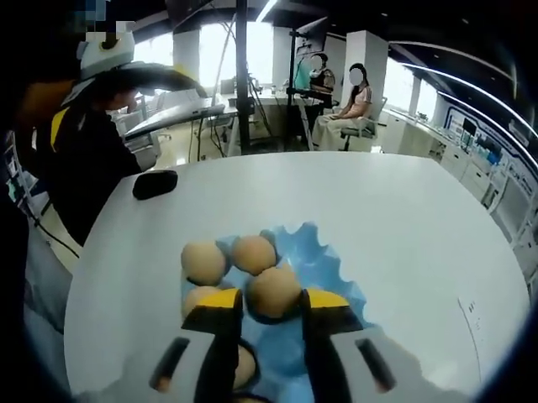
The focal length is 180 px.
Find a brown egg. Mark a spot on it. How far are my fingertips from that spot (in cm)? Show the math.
Where the fingertips would meet: at (285, 278), depth ≈ 12.8 cm
Brown egg: at (253, 252), depth ≈ 14.4 cm
Ahead = object depth - fingertip depth = 14.4 - 12.8 = 1.6 cm
Right of the fingertips ≈ -2.6 cm
Down from the fingertips ≈ -1.7 cm
Straight-line distance = √(ahead² + right² + down²) = √(1.6² + (-2.6)² + (-1.7)²) = 3.5 cm
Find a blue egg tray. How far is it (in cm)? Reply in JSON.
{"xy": [284, 353], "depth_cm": 9.5}
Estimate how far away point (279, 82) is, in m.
3.233
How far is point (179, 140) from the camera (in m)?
2.563
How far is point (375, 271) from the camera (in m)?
0.174
